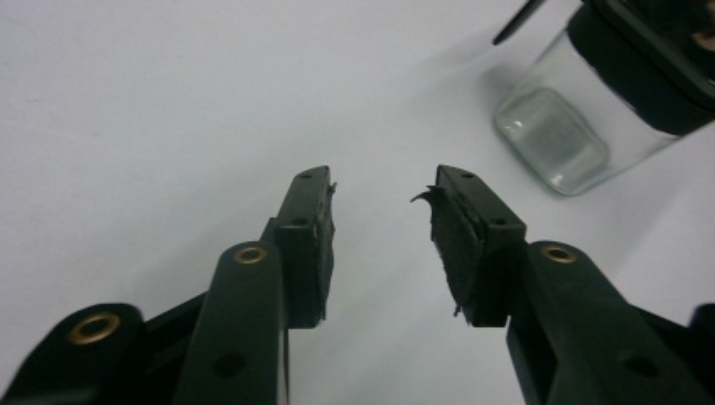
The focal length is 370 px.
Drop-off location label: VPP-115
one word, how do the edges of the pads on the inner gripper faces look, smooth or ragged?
Ragged
How far into the scene is the jar near <589, 118>, counting from the camera?
187 millimetres
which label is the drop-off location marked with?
The drop-off location is labelled VPP-115.
distance from camera to pixel <215, 19>?
214 millimetres
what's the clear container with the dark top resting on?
a plain white surface
For my depth test, please say which of pixel <314, 210> and pixel <592, 86> is the farther object.
pixel <592, 86>
Is distance camera to pixel <188, 206> smaller than 400 millimetres? True or false?
true
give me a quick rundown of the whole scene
A black two-finger gripper is open over a plain white surface, with nothing between its fingers. A clear container with a black top is in the upper right, partly cut off by the frame. The tip of a thin dark object pokes in from the top edge beside it.
